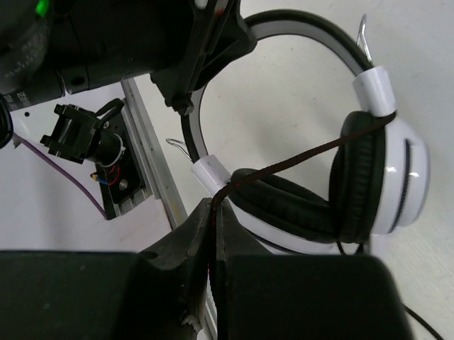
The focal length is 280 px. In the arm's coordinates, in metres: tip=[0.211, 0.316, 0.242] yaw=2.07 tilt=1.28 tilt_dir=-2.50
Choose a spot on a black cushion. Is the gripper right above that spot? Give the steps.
Black cushion: at (284, 205)
Spot straight below the gripper: (260, 225)
Offset right in the image: about 0.019 m
Offset up in the image: about 0.014 m
Image right, in the arm's axes = (cos(yaw), sin(yaw)) = (cos(2.07), sin(2.07)) = (-0.479, 0.878)
Image up, in the arm's axes = (-sin(yaw), cos(yaw)) = (-0.878, -0.479)
Move = offset right * image right + offset up * image up = 0.019 * (-0.479, 0.878) + 0.014 * (-0.878, -0.479) = (-0.021, 0.010) m
Goal = tip + move = (0.211, 0.316) + (-0.021, 0.010) = (0.190, 0.326) m
Length of the move = sqrt((-0.021)^2 + 0.010^2) = 0.023 m
Lined up (within 0.02 m)? 0.023 >= 0.02, so no
